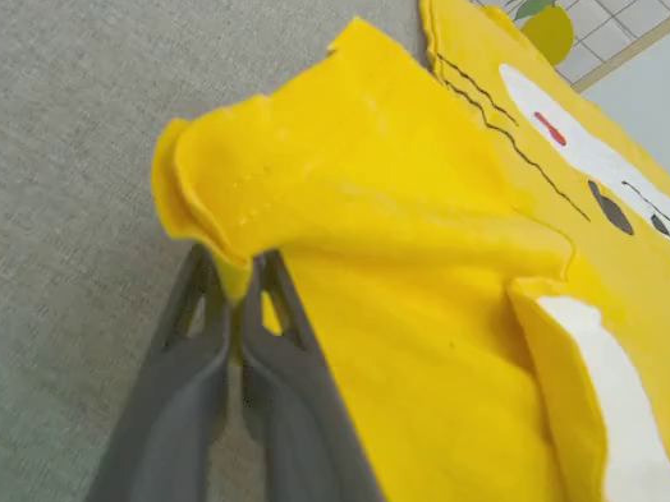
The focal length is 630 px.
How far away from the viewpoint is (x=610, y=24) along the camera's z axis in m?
0.893

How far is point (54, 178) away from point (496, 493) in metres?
0.143

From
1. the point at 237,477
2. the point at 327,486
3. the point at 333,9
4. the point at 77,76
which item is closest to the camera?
the point at 327,486

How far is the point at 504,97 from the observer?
329 millimetres

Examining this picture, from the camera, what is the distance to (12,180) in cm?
14.8

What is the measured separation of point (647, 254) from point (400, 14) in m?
0.165

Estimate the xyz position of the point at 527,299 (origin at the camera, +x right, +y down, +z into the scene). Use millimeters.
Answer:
(55, 14, 197)

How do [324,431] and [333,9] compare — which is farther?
[333,9]

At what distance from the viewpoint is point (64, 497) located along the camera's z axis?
0.433 feet

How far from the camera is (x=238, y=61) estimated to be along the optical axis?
0.717 feet

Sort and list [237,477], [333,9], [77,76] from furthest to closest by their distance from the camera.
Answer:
1. [333,9]
2. [77,76]
3. [237,477]

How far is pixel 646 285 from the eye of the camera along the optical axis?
30.2 centimetres

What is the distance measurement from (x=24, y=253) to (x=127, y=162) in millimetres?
42

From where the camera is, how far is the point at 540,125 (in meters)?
0.337

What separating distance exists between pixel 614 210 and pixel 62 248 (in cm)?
27.4

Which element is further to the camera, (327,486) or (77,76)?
(77,76)

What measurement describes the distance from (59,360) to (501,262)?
5.07 inches

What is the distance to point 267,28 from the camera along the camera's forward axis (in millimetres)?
238

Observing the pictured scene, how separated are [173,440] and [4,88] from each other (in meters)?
0.133

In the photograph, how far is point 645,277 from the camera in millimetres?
306

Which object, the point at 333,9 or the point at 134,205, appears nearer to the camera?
the point at 134,205

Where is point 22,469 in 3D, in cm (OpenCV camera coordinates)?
(-6.8, 4.8, 12.8)

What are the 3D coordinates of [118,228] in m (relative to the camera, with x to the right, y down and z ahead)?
(-0.059, -0.006, 0.163)
